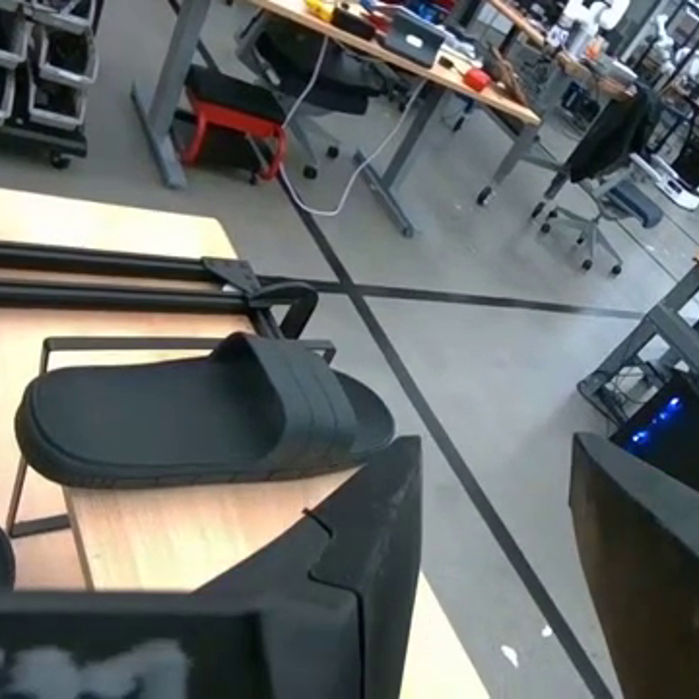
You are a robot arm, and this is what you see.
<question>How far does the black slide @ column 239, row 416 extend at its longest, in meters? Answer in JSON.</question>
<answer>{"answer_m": 0.233}</answer>
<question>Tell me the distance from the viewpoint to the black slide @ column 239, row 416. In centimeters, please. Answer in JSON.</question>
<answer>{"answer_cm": 39.9}</answer>
